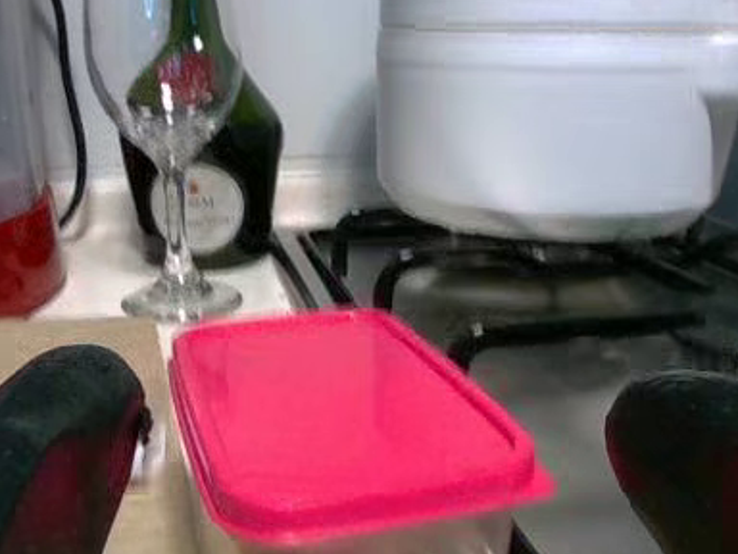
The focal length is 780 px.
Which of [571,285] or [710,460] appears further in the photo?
[571,285]

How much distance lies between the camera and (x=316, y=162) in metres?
0.580

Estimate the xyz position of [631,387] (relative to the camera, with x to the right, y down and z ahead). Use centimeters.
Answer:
(3.3, 1.4, 10.0)

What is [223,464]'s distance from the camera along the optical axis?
0.447ft

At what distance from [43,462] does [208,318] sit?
0.338m

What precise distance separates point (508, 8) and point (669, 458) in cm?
30.0

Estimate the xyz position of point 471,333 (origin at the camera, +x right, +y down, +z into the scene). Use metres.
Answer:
(0.035, 0.020, 0.268)

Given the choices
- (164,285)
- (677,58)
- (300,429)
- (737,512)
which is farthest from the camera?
(164,285)

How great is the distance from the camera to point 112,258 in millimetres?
499

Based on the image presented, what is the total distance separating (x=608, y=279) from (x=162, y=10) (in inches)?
10.71

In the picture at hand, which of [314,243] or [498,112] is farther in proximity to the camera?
[314,243]

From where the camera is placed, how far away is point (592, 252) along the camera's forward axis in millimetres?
417

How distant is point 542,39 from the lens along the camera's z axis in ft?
1.155

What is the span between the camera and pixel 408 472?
13.8cm

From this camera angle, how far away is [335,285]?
1.380ft

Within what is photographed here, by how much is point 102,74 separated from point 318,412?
28.3 centimetres

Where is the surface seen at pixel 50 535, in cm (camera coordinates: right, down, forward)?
(-2.9, 2.4, 6.8)

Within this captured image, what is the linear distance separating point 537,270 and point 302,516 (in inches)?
12.73

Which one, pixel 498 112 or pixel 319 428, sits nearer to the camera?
pixel 319 428

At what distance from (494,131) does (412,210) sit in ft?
0.228

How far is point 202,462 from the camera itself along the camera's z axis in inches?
5.57

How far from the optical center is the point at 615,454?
103 millimetres

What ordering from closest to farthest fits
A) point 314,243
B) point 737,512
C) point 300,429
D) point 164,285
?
1. point 737,512
2. point 300,429
3. point 164,285
4. point 314,243
